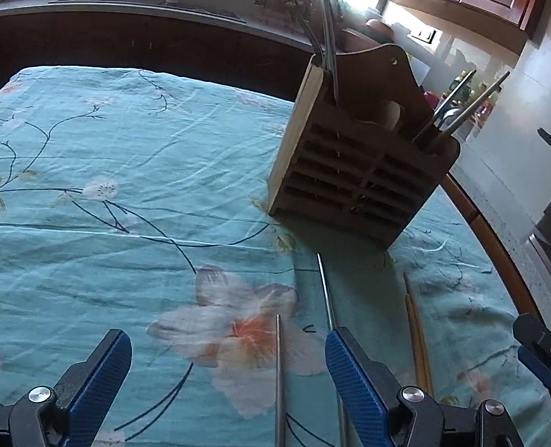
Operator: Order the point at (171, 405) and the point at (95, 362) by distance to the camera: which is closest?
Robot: In the depth comparison of the point at (171, 405) and the point at (95, 362), the closer one is the point at (95, 362).
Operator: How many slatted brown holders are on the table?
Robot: Just one.
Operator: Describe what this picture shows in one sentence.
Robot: A tilted brown slatted holder with utensils in it stands on a blue floral cloth, with several thin sticks lying in front of it and dark gripper fingers at the bottom of the view.
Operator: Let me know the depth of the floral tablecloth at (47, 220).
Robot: Seen from the camera, the floral tablecloth at (47, 220) lies at a depth of 186 millimetres.
